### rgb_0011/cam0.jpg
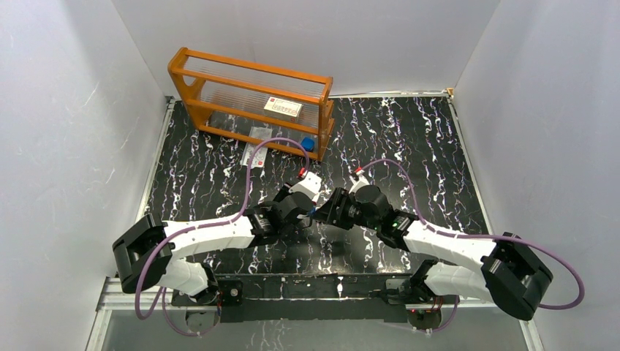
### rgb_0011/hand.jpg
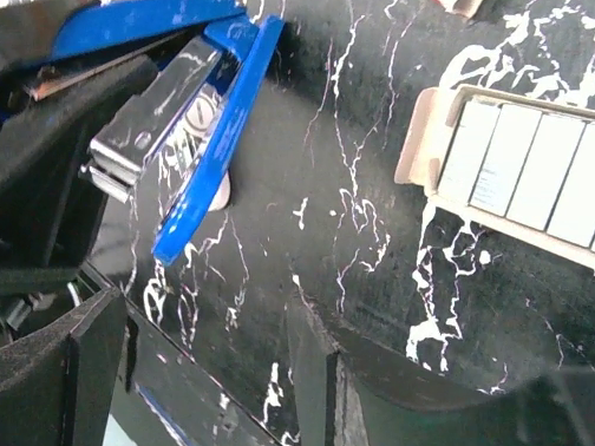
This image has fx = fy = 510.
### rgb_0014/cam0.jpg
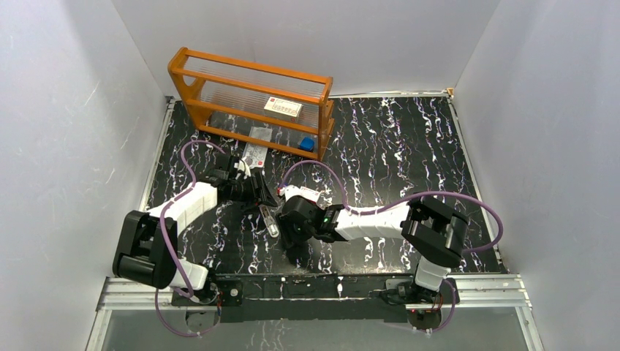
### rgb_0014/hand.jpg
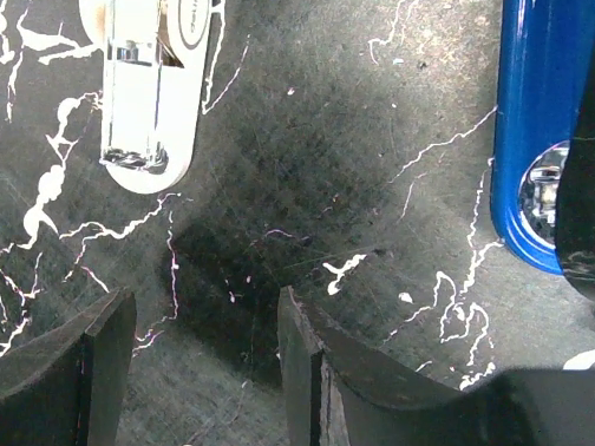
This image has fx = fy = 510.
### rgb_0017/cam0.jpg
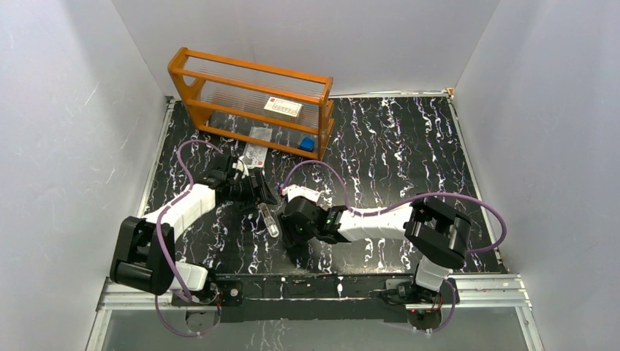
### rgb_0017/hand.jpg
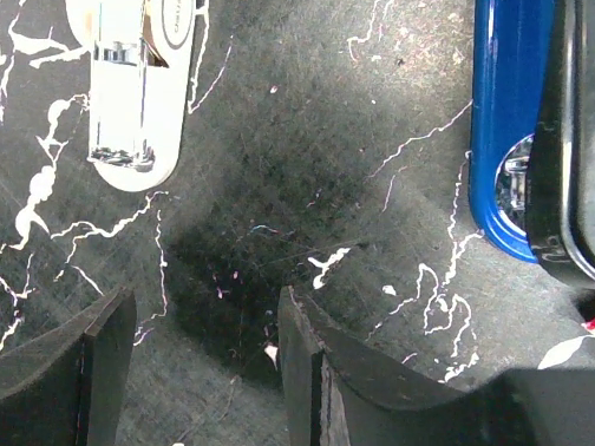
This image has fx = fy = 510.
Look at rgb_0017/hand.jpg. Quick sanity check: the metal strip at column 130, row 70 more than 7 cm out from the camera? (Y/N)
Y.

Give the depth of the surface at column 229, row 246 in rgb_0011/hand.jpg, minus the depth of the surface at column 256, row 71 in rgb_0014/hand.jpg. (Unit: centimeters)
15.3 cm.

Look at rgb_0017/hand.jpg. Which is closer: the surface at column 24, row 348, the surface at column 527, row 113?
The surface at column 24, row 348.

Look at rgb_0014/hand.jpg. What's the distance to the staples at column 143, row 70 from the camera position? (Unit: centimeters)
13.3 cm.

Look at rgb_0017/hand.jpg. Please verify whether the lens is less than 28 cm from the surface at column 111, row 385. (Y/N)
Y.

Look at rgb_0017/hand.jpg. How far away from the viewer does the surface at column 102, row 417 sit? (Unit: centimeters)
10.5 cm.

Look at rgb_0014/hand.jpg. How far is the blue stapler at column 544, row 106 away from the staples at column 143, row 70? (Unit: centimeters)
10.0 cm.

